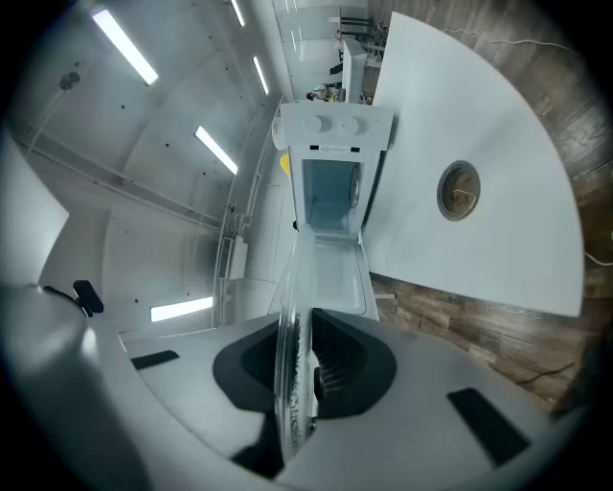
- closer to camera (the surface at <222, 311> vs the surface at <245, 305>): The surface at <222, 311>.
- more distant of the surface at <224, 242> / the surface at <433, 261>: The surface at <224, 242>.
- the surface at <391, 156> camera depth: 0.28 m.
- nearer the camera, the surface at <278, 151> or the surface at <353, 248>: The surface at <353, 248>.
